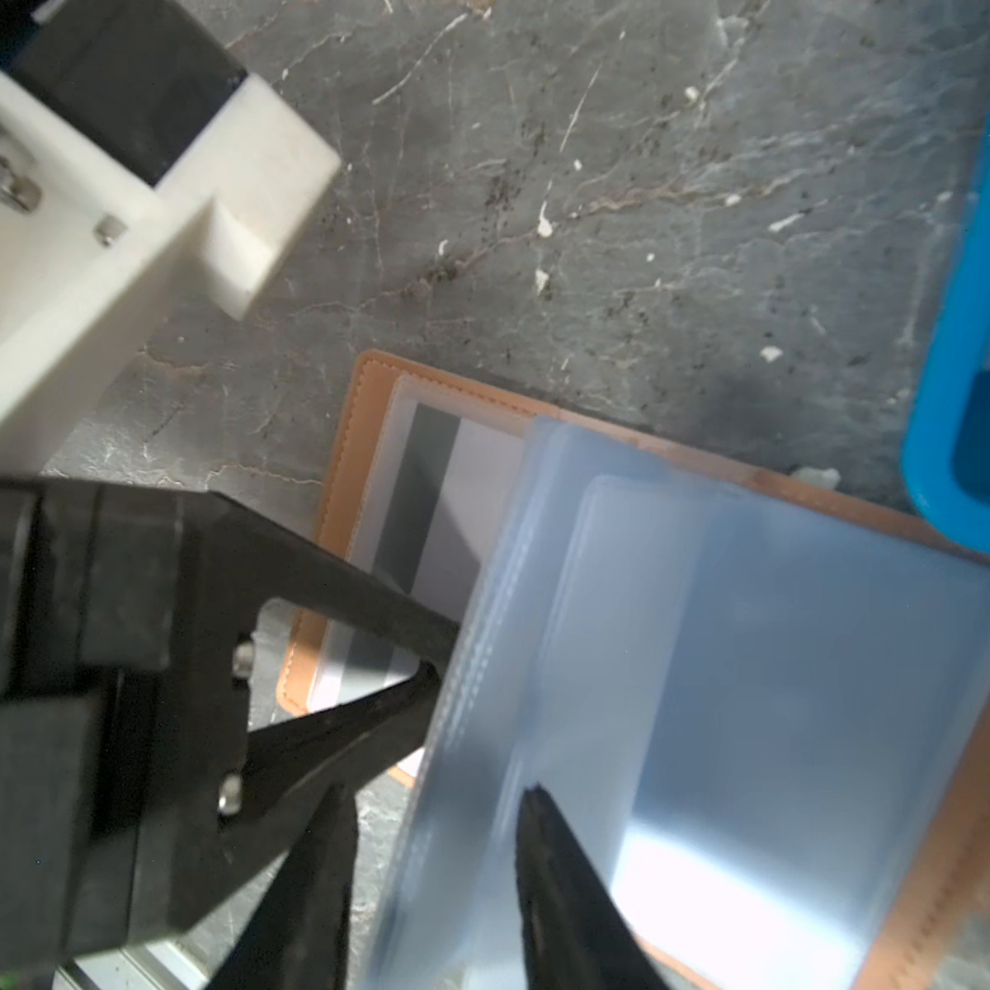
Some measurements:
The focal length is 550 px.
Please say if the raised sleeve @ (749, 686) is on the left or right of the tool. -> right
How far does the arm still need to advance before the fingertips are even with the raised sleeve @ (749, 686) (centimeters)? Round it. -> 3
